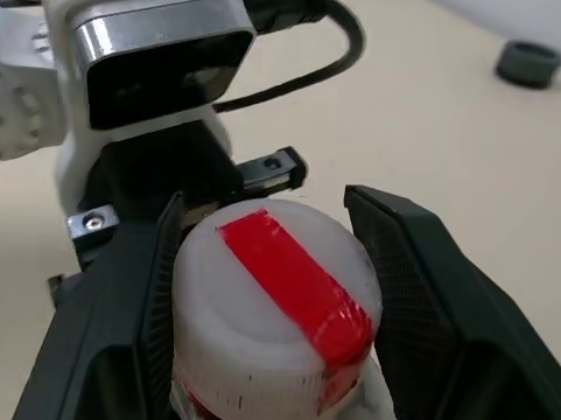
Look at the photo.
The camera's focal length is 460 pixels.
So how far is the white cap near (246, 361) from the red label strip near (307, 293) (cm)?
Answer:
1.4cm
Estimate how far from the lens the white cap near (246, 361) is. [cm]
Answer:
7.1cm
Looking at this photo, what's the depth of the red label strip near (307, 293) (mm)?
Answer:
75mm
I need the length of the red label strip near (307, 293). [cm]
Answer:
3.0cm
